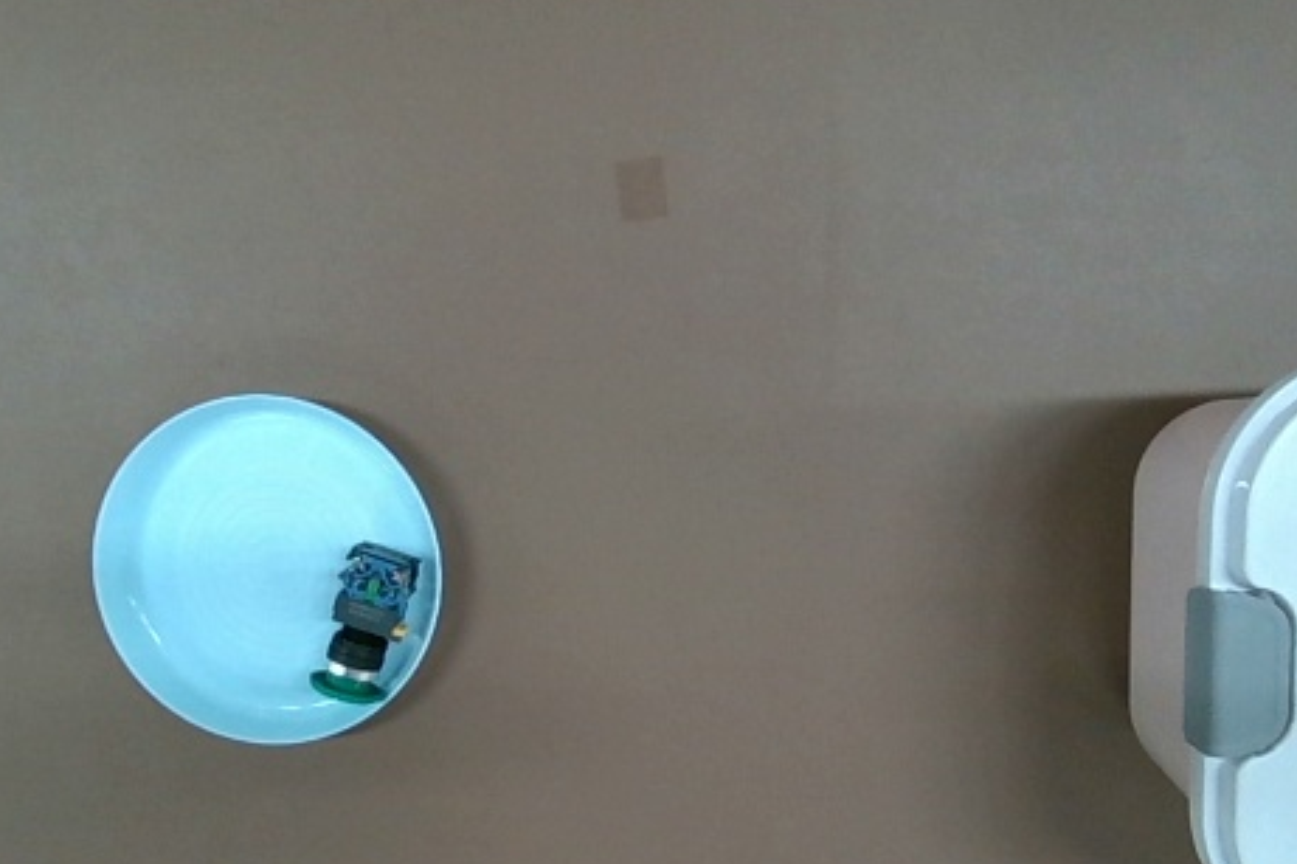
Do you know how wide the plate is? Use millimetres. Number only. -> 187
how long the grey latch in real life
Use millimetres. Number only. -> 65
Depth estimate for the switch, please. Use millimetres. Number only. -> 550
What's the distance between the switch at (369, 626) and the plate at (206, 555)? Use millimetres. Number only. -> 105
